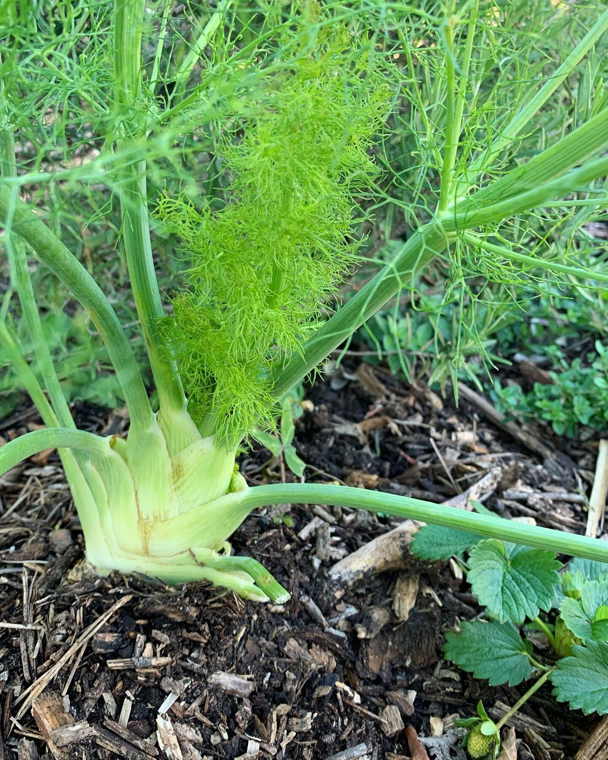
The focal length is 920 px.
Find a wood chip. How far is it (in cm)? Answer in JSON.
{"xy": [66, 657], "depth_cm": 48.0}
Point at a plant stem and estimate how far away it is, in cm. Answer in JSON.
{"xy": [362, 306], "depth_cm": 43.7}
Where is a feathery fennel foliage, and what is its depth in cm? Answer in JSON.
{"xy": [273, 228], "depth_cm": 42.3}
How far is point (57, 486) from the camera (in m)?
0.605
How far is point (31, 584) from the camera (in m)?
0.520
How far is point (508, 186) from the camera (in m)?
0.405
